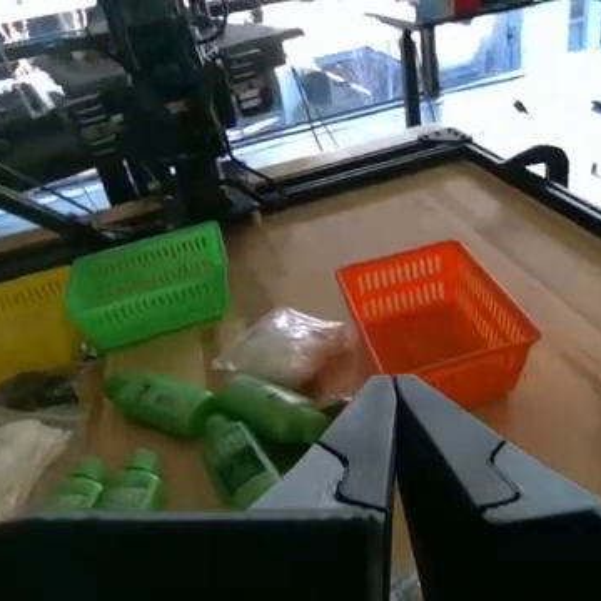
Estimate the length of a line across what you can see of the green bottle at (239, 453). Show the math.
Real size ≈ 3.5 cm
Edge pixels: (210, 474), (257, 442)
Apparent size = √((257 - 210)² + (474 - 442)²) = 57 px
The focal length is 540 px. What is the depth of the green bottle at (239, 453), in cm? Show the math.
Distance from the camera = focal length × real size / apparent size = 540 × 3.5 / 57 = 33.2 cm
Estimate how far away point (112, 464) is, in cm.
38.8
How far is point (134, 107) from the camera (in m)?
0.468
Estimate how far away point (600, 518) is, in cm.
3.6
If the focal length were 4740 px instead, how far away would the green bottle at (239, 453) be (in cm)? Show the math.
Distance from the camera = focal length × real size / apparent size = 4740 × 3.5 / 57 = 291.1 cm
